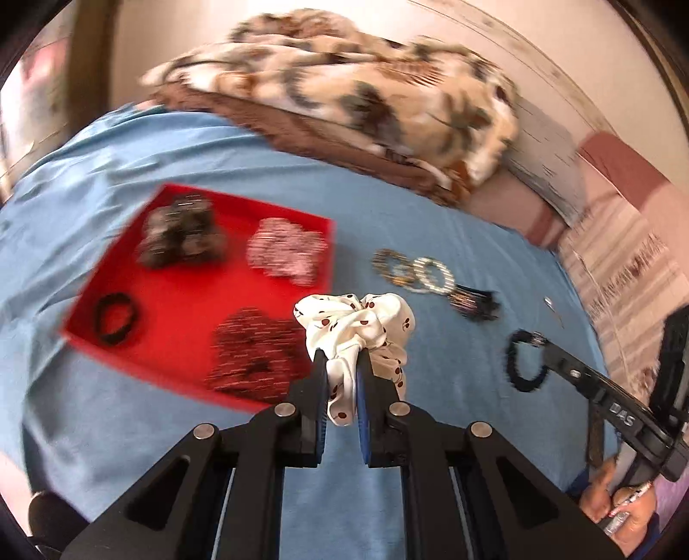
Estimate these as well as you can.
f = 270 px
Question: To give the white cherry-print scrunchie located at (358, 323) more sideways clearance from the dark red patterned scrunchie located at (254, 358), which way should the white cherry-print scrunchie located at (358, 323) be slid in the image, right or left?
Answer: right

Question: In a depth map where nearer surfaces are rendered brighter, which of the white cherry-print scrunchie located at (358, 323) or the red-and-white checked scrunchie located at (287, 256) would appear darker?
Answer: the red-and-white checked scrunchie

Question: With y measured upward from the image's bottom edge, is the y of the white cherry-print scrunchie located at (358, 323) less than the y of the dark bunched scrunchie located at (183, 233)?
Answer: yes

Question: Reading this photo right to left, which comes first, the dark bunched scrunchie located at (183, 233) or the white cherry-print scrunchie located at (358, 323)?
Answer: the white cherry-print scrunchie

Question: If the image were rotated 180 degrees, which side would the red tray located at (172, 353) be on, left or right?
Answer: right

